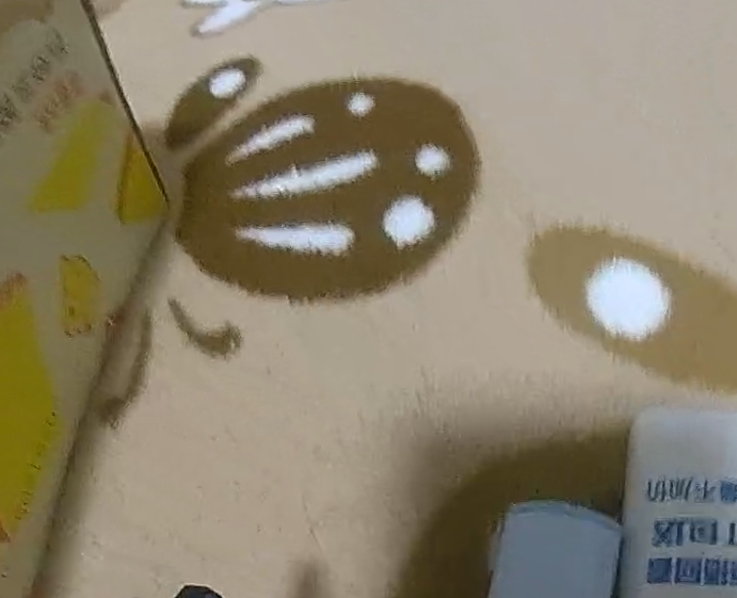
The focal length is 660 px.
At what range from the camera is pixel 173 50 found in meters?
0.32

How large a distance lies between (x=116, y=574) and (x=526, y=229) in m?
0.17

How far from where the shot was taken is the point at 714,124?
0.23 metres

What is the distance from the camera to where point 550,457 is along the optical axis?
0.538 feet

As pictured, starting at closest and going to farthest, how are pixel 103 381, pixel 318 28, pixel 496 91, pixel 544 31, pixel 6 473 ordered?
1. pixel 6 473
2. pixel 103 381
3. pixel 496 91
4. pixel 544 31
5. pixel 318 28

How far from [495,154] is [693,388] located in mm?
110

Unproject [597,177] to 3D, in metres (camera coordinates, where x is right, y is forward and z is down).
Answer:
(0.078, 0.217, -0.044)

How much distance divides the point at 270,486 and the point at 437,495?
47 mm

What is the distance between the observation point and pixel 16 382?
0.17m

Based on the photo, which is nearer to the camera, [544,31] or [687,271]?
[687,271]

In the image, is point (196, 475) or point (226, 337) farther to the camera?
point (226, 337)

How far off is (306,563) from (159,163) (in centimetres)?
17.9

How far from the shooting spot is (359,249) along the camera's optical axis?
21.5 centimetres

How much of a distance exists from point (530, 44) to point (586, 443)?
0.19 m

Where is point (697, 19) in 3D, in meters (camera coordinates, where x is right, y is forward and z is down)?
(0.153, 0.277, -0.146)

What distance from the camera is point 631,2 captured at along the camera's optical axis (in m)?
0.29

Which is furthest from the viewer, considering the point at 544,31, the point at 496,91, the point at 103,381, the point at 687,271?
the point at 544,31

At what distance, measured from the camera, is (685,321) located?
0.588 ft

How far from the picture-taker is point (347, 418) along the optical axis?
0.598 ft

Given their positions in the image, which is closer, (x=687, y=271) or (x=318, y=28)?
(x=687, y=271)

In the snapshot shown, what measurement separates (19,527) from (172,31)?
0.911ft

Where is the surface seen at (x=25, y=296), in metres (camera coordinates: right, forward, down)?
(-0.098, 0.170, -0.004)

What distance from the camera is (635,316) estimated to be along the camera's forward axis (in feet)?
0.60
